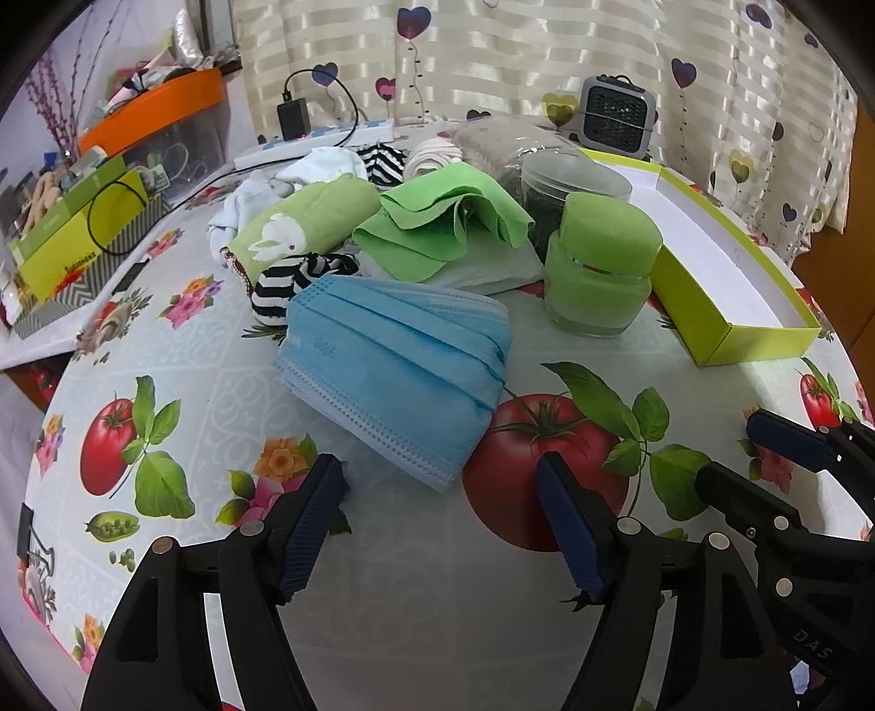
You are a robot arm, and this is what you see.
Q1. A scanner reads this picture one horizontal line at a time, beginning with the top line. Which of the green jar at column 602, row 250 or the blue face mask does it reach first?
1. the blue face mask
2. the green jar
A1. 2

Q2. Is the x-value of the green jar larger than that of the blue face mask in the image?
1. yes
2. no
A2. 1

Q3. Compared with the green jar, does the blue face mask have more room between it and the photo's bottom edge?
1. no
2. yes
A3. 1

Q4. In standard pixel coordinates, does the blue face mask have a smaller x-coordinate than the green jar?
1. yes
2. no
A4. 1

